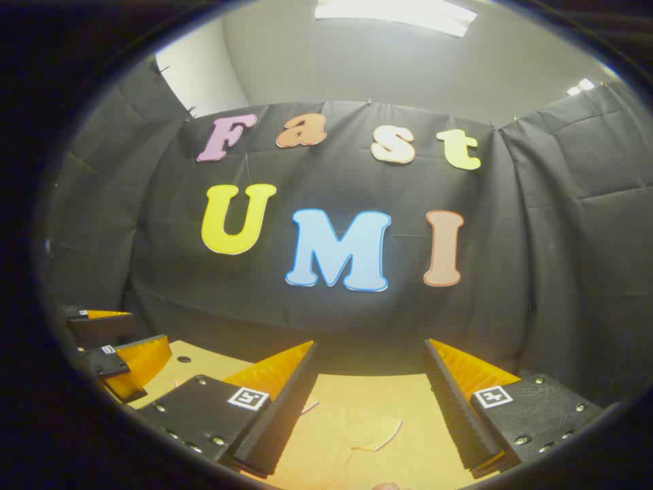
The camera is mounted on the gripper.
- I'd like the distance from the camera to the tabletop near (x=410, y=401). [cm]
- About 37.9 centimeters.
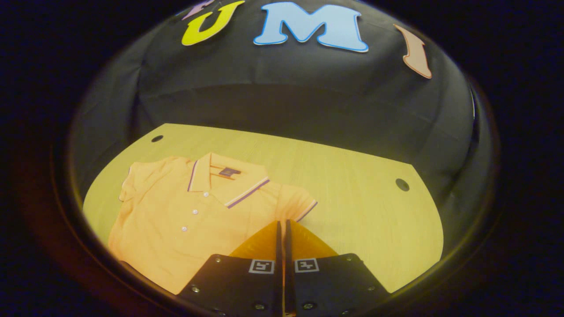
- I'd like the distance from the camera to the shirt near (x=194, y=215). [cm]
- About 19.0 centimeters.
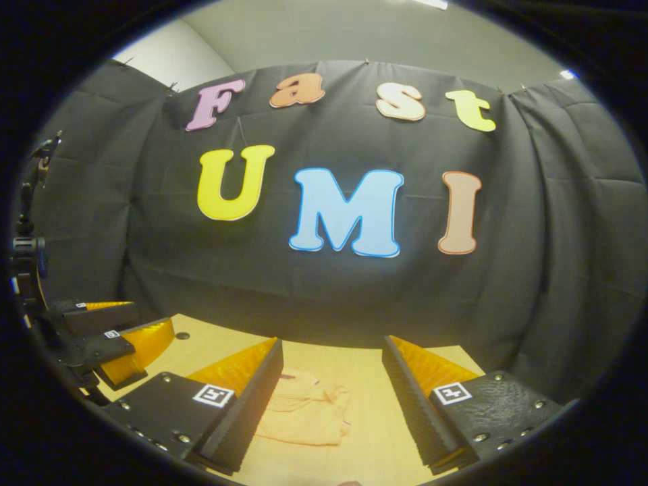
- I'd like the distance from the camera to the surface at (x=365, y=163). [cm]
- About 64.2 centimeters.
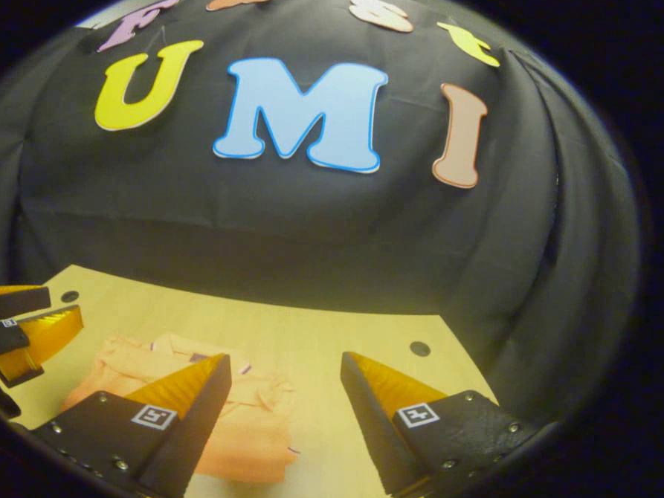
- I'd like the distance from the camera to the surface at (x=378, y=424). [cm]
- About 7.2 centimeters.
